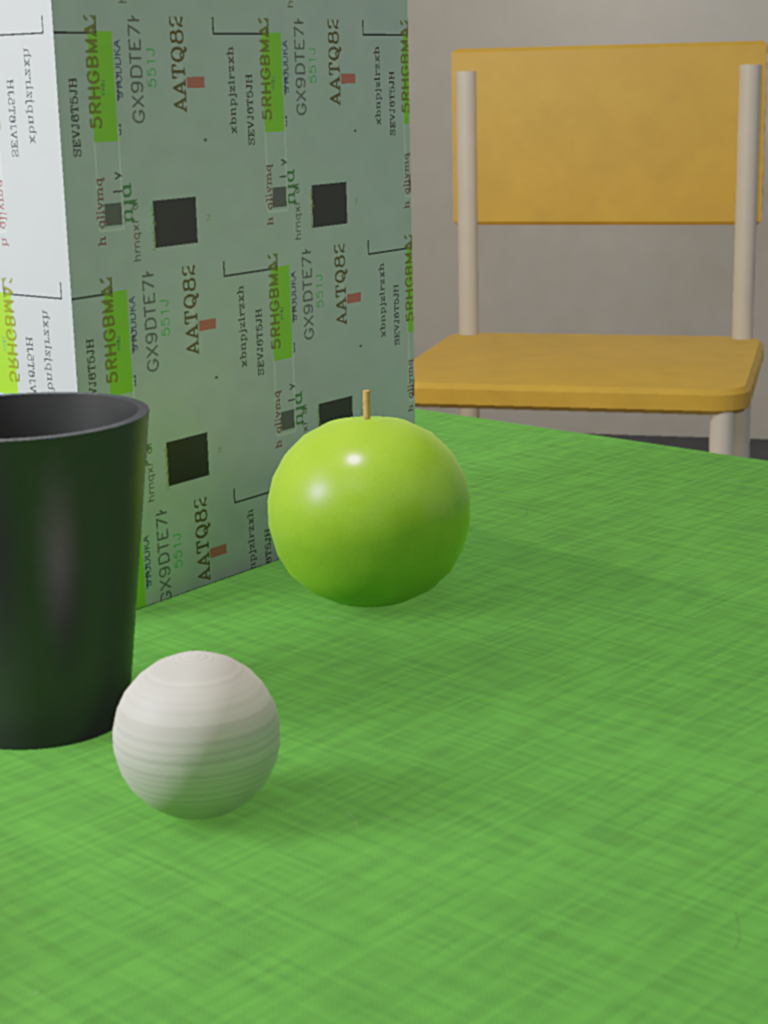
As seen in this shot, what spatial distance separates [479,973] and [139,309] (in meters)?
0.306

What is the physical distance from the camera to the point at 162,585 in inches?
24.47

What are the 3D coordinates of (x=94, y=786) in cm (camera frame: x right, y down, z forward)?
(-7.8, 7.4, 46.1)

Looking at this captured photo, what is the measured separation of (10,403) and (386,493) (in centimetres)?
13.0

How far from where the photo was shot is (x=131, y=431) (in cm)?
47.6

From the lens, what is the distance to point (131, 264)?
588 mm

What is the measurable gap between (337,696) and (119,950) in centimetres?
16.1

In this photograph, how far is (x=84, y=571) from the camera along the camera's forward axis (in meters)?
0.475

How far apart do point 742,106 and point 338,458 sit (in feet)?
5.894

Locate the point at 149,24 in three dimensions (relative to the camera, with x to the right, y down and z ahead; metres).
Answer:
(-0.080, -0.166, 0.580)

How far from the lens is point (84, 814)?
0.443m

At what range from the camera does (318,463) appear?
0.584 m

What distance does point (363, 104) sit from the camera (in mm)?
676

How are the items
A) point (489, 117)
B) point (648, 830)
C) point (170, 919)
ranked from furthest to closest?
point (489, 117) > point (648, 830) > point (170, 919)

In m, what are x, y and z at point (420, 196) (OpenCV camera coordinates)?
(0.084, -0.727, 3.928)

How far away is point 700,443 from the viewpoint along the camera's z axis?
3.831 metres

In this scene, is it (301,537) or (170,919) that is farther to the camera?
(301,537)

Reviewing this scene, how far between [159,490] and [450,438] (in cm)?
30.2

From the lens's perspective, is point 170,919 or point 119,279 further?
point 119,279

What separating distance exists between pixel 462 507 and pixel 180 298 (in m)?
0.126

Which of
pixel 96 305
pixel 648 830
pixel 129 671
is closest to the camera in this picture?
pixel 648 830

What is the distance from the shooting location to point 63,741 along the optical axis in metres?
0.489

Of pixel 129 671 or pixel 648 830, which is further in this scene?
pixel 129 671
